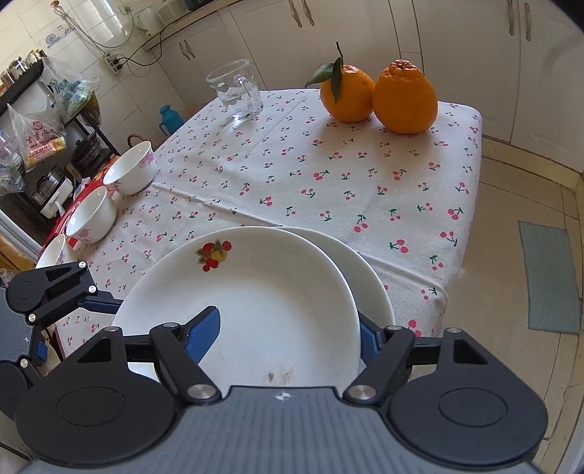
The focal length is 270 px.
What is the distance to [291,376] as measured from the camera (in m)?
0.135

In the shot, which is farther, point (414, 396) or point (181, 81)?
point (181, 81)

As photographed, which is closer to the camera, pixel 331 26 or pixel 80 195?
pixel 80 195

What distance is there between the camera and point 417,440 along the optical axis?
3.9cm

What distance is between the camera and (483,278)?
645mm

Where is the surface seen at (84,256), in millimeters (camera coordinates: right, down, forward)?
(-354, 9, 393)

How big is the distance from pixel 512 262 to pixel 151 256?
93.8 centimetres

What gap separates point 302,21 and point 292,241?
1.166 metres

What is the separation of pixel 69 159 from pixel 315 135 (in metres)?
1.688

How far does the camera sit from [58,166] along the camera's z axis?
1.041 m

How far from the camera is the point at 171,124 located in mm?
1556

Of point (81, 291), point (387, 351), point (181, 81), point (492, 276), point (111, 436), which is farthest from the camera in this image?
point (181, 81)

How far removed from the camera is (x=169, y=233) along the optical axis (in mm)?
332

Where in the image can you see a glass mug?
(237,91)

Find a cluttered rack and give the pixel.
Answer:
(36, 139)

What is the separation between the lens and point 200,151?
1.403 feet

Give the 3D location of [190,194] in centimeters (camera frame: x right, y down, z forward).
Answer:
(-12.9, -8.0, 36.1)

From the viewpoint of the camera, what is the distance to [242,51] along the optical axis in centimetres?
112.0

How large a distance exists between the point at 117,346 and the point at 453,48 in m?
1.107

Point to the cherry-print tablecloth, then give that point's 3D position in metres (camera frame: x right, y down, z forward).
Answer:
[328,175], at (0.051, -0.084, 0.291)
